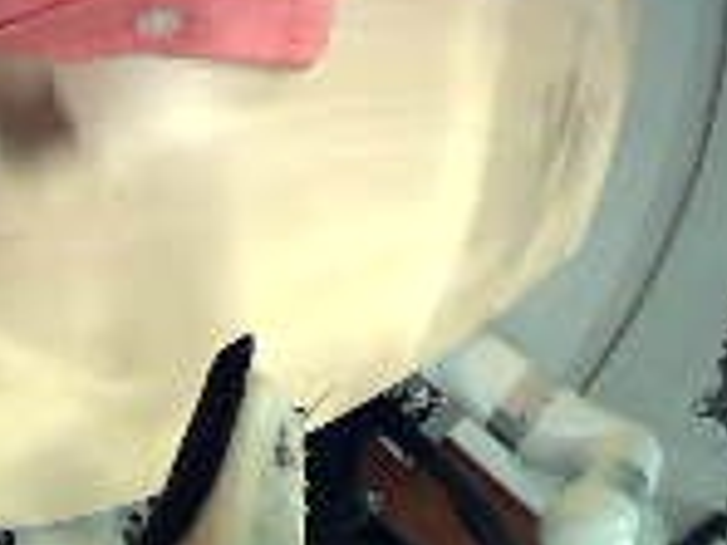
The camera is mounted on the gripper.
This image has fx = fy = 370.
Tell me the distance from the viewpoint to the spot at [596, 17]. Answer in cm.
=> 30.6 cm
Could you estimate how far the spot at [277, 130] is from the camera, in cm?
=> 14.4 cm
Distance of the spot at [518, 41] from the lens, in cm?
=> 22.6 cm
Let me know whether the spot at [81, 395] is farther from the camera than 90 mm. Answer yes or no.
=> Yes
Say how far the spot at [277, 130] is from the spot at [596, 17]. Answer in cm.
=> 39.2 cm
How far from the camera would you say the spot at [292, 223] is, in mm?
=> 178 mm
